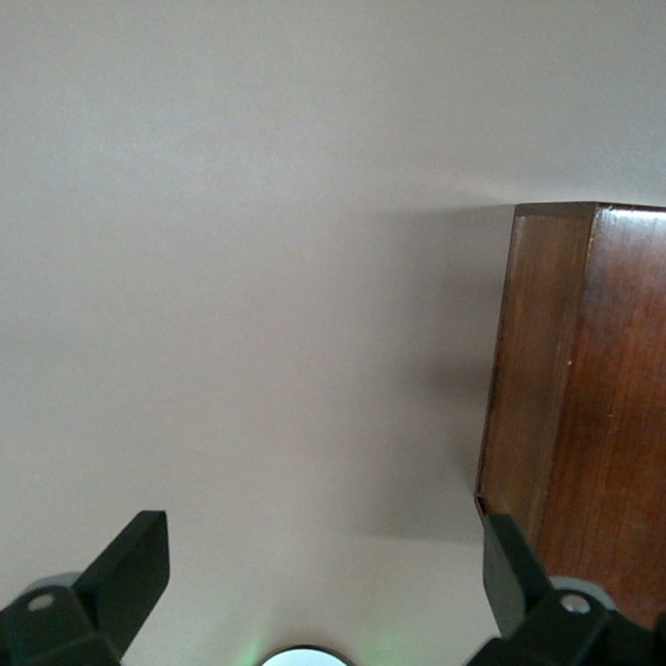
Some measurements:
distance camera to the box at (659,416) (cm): 40
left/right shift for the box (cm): right: 23
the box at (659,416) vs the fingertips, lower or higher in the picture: higher
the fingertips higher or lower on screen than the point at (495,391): lower
